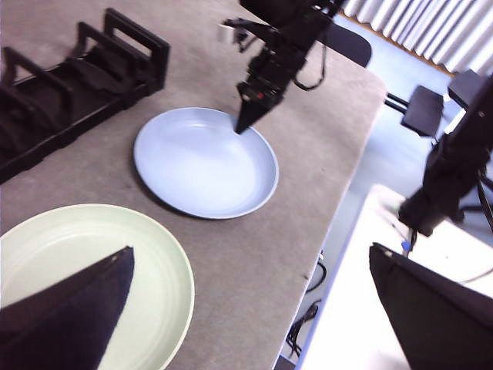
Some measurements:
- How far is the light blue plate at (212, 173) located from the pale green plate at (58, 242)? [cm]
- Roughly 21.3cm.
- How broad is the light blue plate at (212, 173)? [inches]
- I'd say 8.0in.
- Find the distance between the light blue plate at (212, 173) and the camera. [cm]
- It's 50.2cm away.
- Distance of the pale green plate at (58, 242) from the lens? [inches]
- Close to 14.4in.
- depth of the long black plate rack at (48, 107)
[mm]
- About 465mm from the camera.
